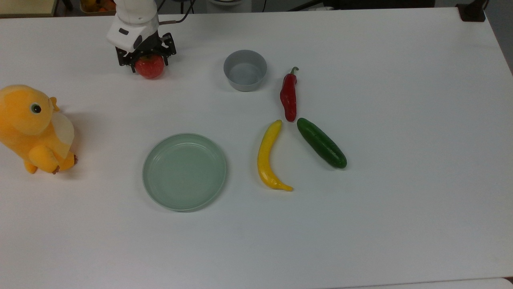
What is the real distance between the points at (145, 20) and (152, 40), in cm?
7.9
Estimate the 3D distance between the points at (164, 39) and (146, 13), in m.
0.15
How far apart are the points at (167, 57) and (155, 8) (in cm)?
19.3
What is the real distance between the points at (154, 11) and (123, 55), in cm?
17.2
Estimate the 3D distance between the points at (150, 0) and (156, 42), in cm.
14.3
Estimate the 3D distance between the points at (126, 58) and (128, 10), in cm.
20.9
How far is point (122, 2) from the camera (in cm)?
72.4
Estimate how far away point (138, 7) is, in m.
0.74
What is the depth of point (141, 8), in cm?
74.4
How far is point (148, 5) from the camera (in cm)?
74.9
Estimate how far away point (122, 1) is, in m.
0.72
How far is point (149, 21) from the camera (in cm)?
78.9
